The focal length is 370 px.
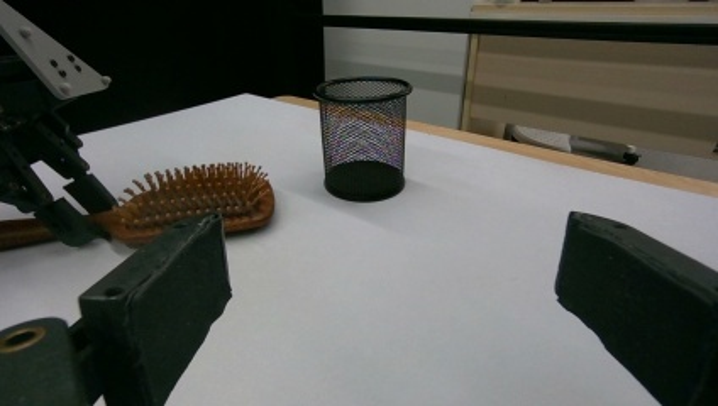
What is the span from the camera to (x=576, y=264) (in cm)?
8.8

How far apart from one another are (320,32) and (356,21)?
0.821 feet

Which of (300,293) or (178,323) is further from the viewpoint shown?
(300,293)

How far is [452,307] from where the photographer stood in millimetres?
231

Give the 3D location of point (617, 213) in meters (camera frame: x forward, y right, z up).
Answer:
(0.319, 0.227, -0.010)

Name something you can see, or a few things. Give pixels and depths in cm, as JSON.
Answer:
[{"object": "hairbrush", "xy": [195, 198], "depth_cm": 32.2}]

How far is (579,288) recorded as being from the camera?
0.287 ft

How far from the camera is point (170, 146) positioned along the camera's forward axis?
1.586 ft

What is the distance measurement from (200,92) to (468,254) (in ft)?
4.855

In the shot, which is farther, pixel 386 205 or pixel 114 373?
pixel 386 205

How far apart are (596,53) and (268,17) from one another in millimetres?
1187

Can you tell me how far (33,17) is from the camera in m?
1.015

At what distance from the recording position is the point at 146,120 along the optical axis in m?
0.580

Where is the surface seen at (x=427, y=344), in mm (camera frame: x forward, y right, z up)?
(207, 39, -80)

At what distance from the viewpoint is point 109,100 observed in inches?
48.33

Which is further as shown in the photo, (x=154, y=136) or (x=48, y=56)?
(x=154, y=136)

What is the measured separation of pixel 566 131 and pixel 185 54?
145.2 centimetres

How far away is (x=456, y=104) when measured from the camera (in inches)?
59.62
